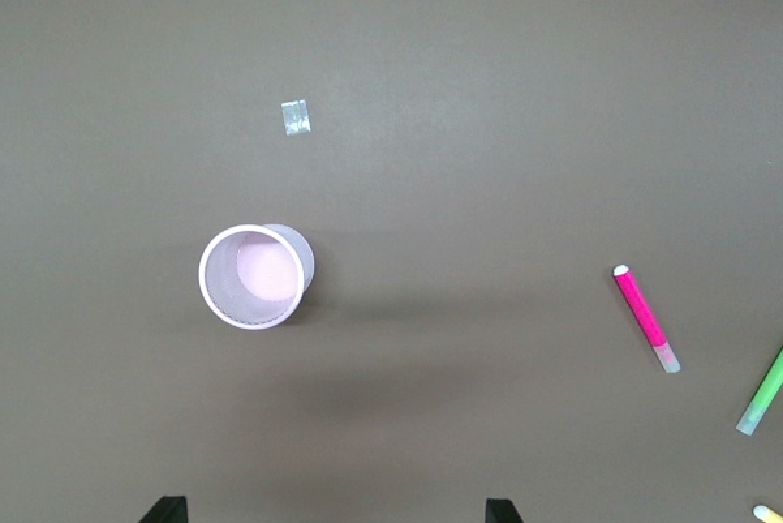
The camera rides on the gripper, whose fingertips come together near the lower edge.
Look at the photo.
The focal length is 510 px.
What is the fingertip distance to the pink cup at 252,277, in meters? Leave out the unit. 0.380
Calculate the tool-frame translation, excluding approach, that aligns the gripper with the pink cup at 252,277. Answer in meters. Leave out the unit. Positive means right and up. [-0.110, 0.073]
